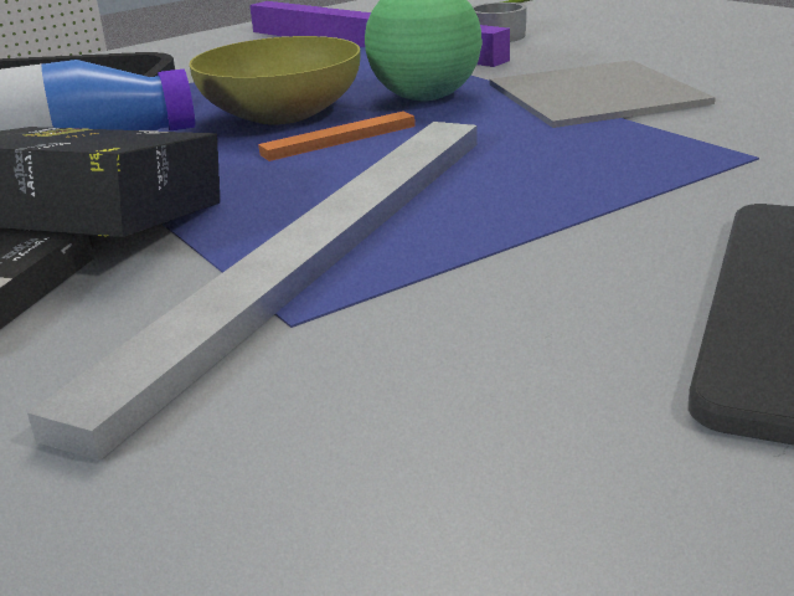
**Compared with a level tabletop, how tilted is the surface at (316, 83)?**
around 77 degrees

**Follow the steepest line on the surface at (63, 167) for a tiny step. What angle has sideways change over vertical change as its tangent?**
around 12 degrees

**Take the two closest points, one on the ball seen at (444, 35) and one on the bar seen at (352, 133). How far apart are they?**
around 1.9 centimetres

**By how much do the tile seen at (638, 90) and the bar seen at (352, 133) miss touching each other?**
around 6.5 centimetres

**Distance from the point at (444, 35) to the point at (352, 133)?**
around 7.6 centimetres

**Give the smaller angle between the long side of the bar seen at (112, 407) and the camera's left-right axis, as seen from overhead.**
around 64 degrees

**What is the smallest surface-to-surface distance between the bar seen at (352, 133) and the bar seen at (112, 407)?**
around 2.7 centimetres

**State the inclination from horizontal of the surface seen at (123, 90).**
around 52 degrees

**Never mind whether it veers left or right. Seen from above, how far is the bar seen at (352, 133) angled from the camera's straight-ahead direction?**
around 62 degrees

